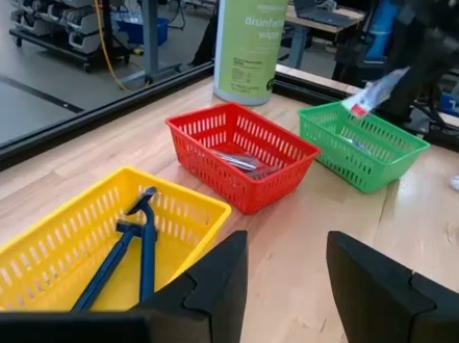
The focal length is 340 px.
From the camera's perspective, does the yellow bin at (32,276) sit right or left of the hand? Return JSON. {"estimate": "left"}
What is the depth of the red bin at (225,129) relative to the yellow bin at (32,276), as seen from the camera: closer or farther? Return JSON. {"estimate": "farther"}
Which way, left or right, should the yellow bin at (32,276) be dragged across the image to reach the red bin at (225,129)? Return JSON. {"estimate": "right"}
